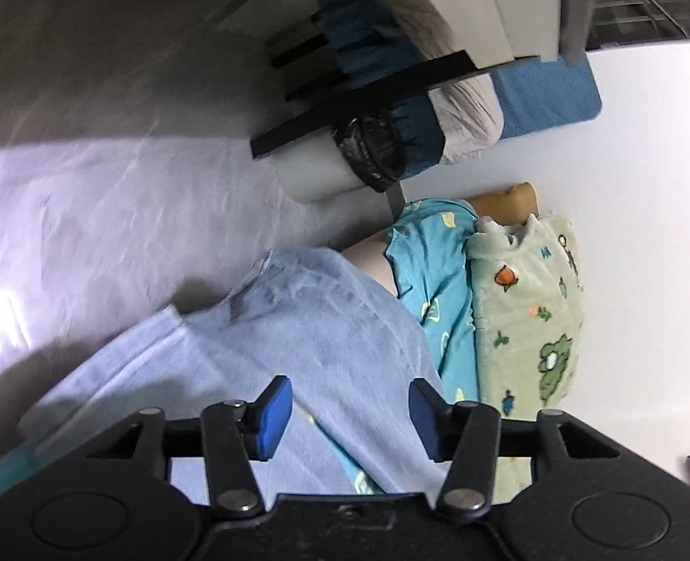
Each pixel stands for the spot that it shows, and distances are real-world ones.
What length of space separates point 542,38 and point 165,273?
0.74 metres

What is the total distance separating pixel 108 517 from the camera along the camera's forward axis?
47 millimetres

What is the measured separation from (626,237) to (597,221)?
0.432ft

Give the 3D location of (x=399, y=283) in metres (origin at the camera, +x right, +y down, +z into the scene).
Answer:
(0.078, 0.004, 0.549)

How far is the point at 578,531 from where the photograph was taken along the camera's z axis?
45mm

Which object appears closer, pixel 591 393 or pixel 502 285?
pixel 502 285

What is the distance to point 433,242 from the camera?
737 millimetres

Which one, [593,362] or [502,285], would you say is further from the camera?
[593,362]

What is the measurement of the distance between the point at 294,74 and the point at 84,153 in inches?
28.57

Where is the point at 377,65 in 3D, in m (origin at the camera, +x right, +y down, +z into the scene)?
(0.080, -0.553, 0.878)

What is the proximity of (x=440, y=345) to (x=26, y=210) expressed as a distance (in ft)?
2.31

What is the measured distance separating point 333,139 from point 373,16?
356 mm

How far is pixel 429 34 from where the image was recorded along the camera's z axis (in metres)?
0.74

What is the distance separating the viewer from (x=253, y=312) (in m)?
0.37

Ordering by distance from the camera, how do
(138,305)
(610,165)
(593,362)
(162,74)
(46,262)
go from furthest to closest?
1. (593,362)
2. (610,165)
3. (162,74)
4. (138,305)
5. (46,262)

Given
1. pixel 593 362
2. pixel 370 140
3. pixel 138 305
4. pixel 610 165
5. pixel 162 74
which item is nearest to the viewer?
pixel 138 305

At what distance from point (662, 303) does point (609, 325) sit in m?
0.24

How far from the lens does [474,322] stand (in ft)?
2.65

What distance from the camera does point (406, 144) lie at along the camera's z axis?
3.177ft

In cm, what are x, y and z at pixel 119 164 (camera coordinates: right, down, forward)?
(-40.0, -20.9, 57.8)

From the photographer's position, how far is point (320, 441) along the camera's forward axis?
31.2cm

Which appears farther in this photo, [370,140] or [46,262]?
[370,140]

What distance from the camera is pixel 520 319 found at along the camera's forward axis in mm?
814
